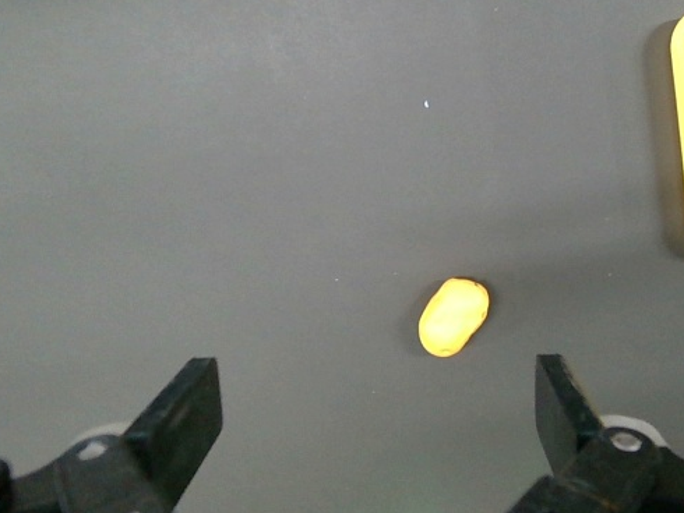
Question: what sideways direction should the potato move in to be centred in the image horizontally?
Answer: Left.

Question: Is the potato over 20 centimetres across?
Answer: No.

